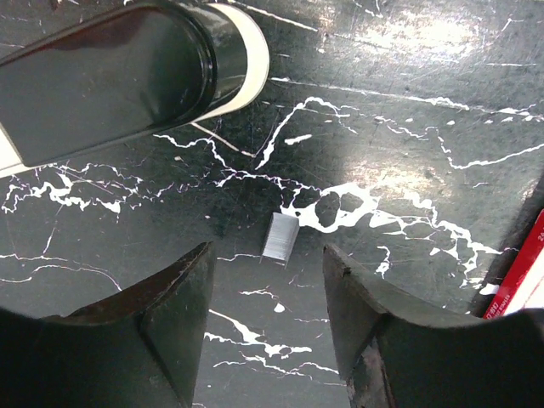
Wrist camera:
pixel (120, 140) observed depth (centimetres)	8.3
pixel (415, 198) camera distance (centimetres)	14.9
3D distance between pixel (170, 130) and pixel (354, 111) (centimetres)	7.6
pixel (354, 111) camera depth (centimetres)	13.4
depth at pixel (324, 36) (centimetres)	12.2
